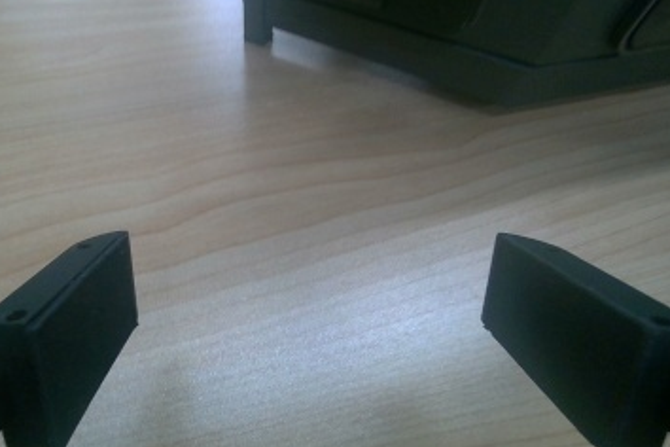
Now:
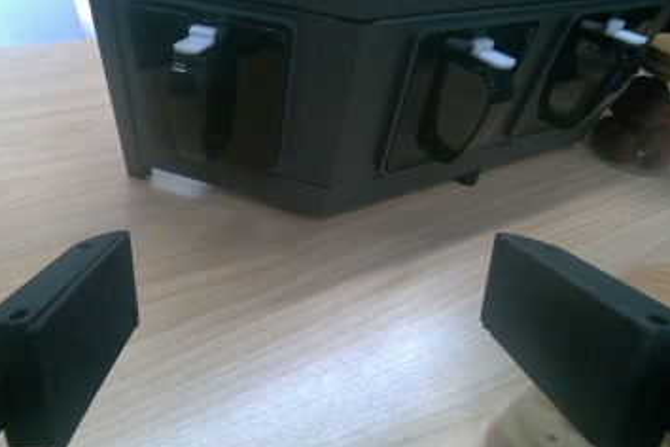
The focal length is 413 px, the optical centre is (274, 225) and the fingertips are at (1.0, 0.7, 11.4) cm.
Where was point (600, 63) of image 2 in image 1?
out of view
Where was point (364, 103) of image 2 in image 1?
out of view
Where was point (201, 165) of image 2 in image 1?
[344, 27]
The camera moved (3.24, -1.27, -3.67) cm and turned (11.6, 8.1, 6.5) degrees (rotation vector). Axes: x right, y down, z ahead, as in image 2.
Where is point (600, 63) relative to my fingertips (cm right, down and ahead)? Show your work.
In image 1: out of view, so can't triangulate
Estimated depth ~ 18.4 cm
Right of the camera ~ 14.7 cm
Down from the camera ~ -7.3 cm
From the fingertips = (right, down, depth) - fingertips = (14.7, -7.3, 18.4) - (1.0, 0.7, 11.4) = (13.7, -8.0, 7.0) cm
Between the fingers? no
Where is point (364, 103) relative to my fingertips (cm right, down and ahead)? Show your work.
In image 1: out of view, so can't triangulate
Estimated depth ~ 15.1 cm
Right of the camera = (x - centre x) * depth / focal length = (364 - 274) * 15.1 / 413 = 3.3 cm
Down from the camera = (y - centre y) * depth / focal length = (103 - 225) * 15.1 / 413 = -4.5 cm
From the fingertips = (right, down, depth) - fingertips = (3.3, -4.5, 15.1) - (1.0, 0.7, 11.4) = (2.3, -5.2, 3.7) cm
Between the fingers? no
